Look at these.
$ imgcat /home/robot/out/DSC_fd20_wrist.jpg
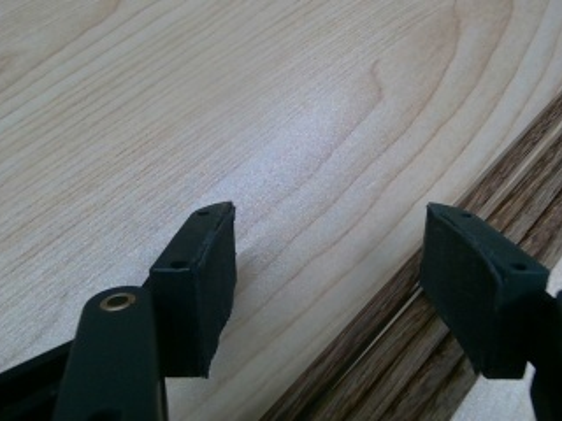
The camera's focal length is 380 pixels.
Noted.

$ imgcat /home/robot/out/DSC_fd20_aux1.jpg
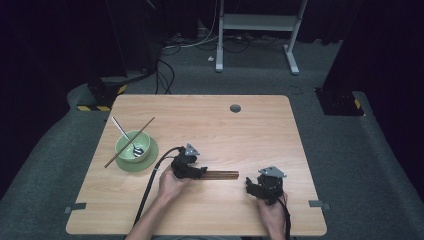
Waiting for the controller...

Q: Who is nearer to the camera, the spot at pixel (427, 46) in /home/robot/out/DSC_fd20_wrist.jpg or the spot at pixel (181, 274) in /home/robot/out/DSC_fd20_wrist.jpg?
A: the spot at pixel (181, 274) in /home/robot/out/DSC_fd20_wrist.jpg
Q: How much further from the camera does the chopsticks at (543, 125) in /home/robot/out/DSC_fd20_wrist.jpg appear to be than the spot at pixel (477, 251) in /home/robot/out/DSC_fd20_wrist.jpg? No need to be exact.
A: 0.06 metres
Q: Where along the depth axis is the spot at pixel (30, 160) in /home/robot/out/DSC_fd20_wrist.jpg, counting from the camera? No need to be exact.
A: 0.13 metres
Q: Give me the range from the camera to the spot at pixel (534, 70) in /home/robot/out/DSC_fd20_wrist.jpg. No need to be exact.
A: 0.14 metres
